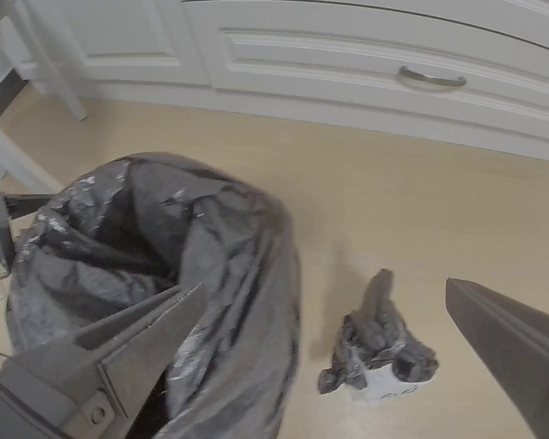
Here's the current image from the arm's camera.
From where the camera stands, is the point at (396, 202) or the point at (471, 43) closer? Tell me briefly.
Answer:
The point at (471, 43) is in front.
whats closer to the camera the point at (105, 47) or the point at (490, 129)
Tell me briefly.
Answer:
Going with the point at (490, 129).
Estimate the camera's range to the point at (281, 107). In cm, please. No need to be exact. Tell me briefly.
Answer:
Depth: 49 cm.
